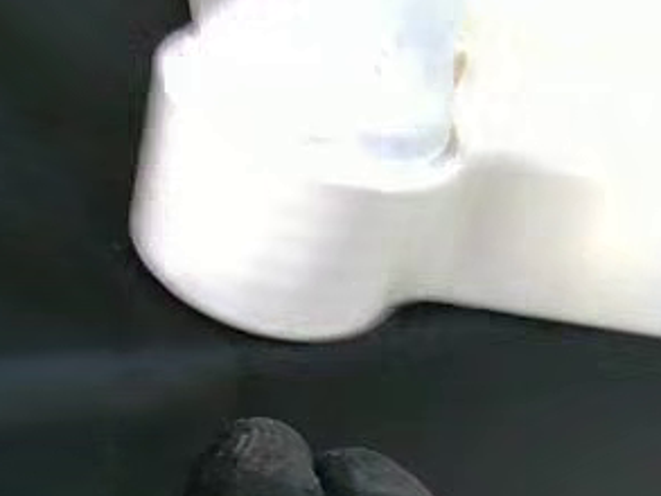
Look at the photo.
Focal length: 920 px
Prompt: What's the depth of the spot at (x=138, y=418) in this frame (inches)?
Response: 7.2

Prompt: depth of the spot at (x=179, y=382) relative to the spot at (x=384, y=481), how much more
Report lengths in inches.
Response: 4.0

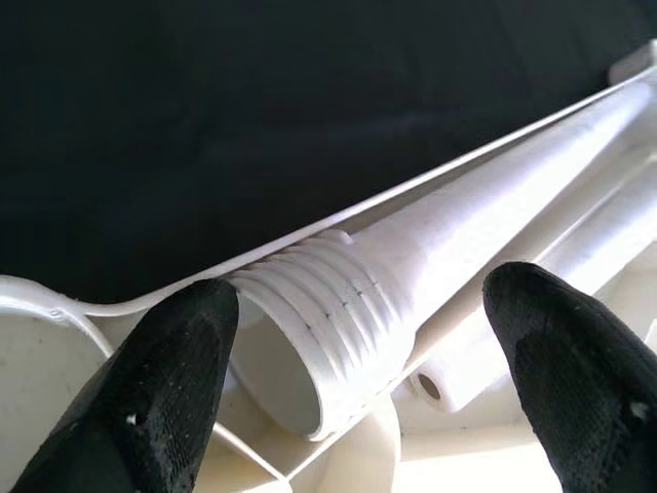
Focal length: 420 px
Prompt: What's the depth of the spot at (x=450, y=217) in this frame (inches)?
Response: 5.6

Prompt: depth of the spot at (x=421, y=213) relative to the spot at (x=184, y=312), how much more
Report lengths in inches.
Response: 2.6

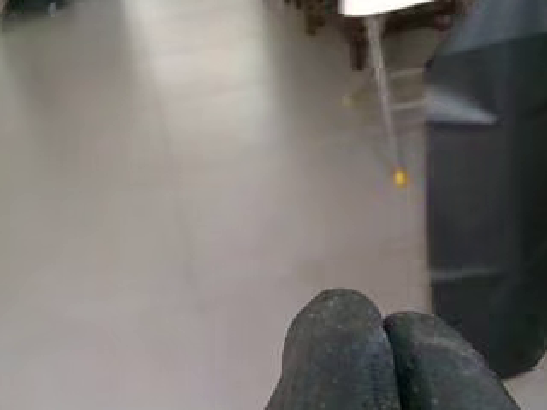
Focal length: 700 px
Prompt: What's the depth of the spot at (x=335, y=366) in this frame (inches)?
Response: 2.9

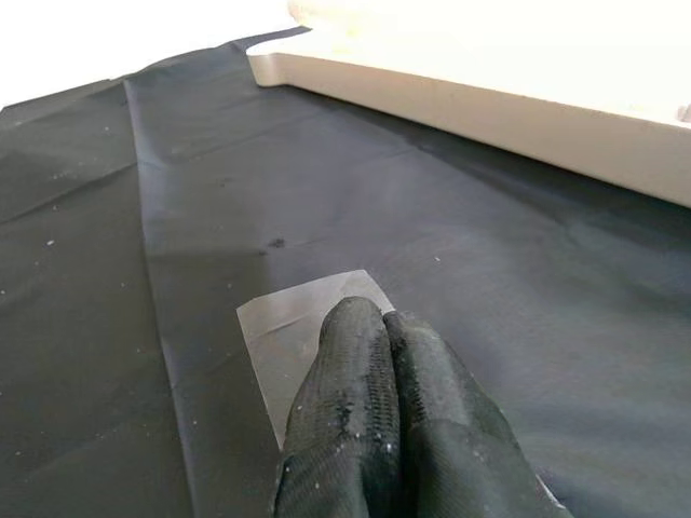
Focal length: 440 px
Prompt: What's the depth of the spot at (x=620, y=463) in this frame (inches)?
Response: 5.0

